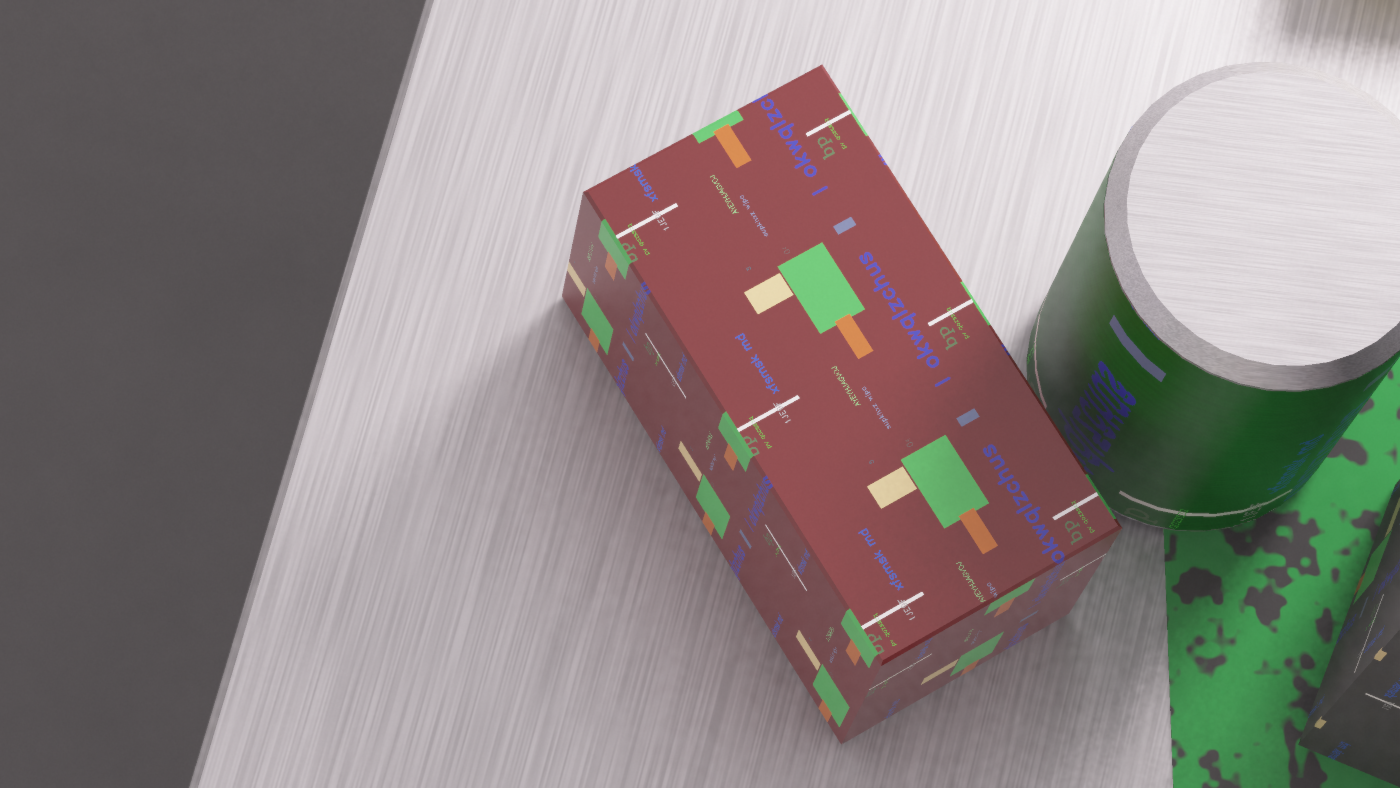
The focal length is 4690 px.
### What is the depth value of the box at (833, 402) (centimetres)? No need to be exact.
101

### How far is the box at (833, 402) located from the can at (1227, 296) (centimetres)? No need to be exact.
9

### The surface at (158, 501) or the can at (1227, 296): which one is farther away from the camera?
surface at (158, 501)

